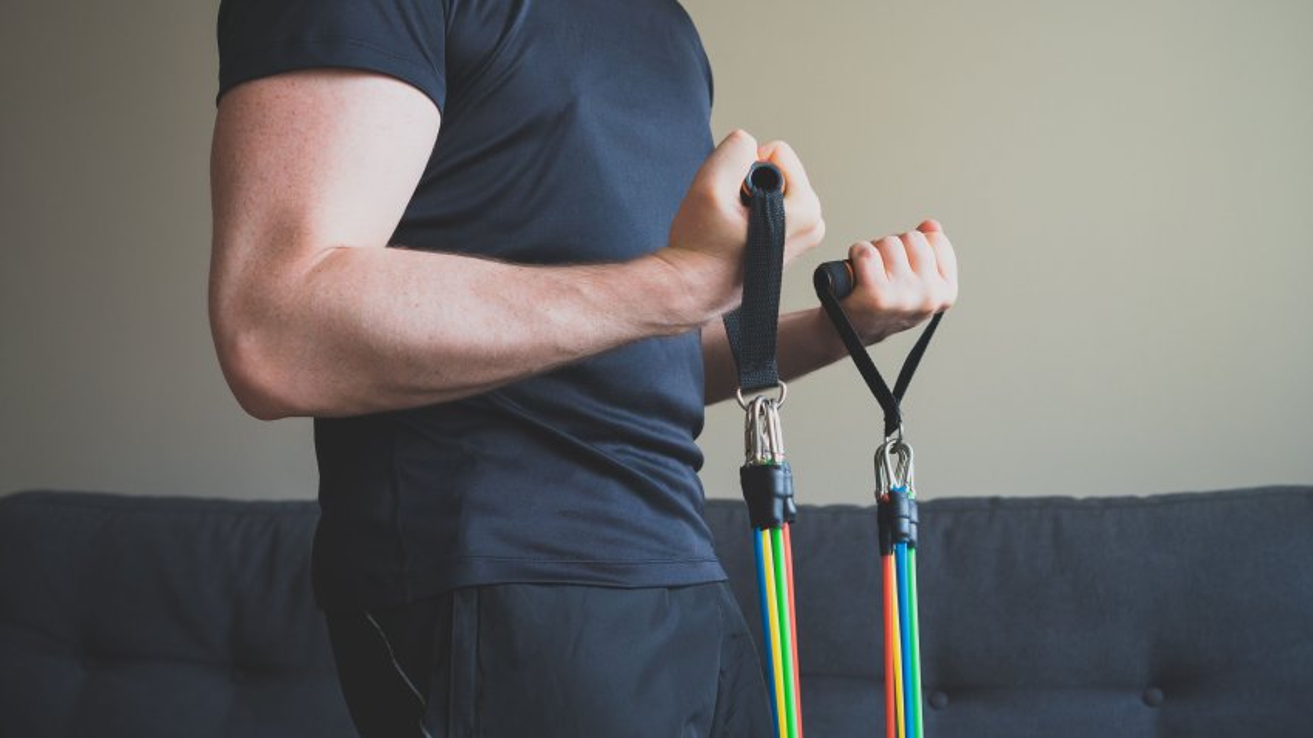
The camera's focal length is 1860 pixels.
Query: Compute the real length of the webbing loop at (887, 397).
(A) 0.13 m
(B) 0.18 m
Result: A
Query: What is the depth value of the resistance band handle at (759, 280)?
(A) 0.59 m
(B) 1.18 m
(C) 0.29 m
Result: B
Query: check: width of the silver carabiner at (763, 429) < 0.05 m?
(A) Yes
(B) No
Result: A
